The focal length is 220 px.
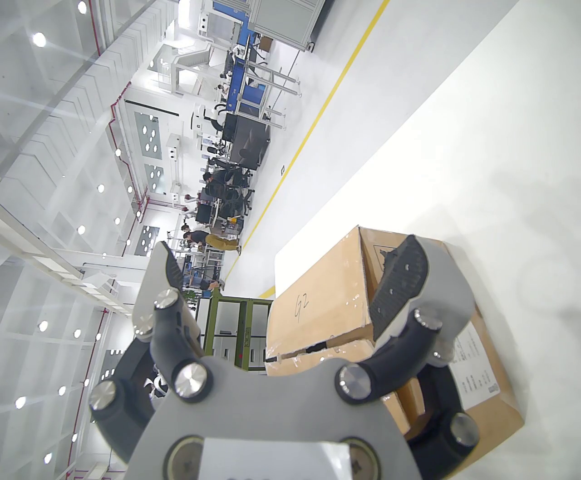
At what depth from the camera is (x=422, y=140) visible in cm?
36.7

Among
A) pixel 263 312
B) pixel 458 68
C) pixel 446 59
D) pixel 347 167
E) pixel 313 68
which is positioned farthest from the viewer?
pixel 313 68

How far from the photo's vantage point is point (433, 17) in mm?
1048

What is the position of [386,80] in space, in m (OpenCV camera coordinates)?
(0.701, -1.013, 1.385)

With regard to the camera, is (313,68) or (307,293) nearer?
(307,293)

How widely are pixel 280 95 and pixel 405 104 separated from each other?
341.0cm

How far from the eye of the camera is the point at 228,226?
473.7 centimetres

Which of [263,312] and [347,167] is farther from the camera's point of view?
[263,312]

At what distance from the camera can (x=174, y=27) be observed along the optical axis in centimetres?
528.9

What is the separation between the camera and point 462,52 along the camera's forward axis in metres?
0.892

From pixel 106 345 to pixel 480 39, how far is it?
9.383 metres

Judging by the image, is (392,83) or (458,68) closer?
(458,68)

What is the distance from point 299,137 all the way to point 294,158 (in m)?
0.270

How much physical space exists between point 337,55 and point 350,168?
1400mm

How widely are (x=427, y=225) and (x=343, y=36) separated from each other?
261.5 centimetres

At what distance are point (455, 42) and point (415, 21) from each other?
17.10 inches

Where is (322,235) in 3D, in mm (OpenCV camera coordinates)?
(119, 11, 644)

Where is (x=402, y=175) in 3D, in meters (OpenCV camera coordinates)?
(0.229, -0.108, 0.401)

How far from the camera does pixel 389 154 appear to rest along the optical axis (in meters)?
0.439

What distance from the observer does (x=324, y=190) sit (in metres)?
1.977

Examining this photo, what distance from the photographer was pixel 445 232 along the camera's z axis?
1.039ft

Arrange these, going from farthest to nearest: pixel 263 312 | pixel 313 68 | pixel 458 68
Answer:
pixel 313 68 → pixel 263 312 → pixel 458 68

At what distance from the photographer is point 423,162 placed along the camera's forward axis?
1.185 ft
